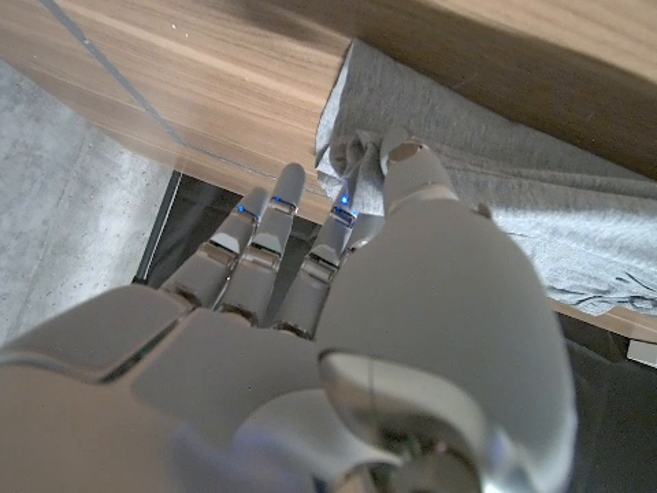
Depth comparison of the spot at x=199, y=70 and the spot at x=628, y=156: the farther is the spot at x=199, y=70.
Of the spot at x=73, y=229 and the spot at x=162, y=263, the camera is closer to the spot at x=73, y=229.
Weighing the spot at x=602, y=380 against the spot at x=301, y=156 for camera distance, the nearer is the spot at x=301, y=156.
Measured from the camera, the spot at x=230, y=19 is 0.190 meters away.
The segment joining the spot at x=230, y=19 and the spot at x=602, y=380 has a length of 1.048 meters.
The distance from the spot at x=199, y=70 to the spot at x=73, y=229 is 0.528 meters.
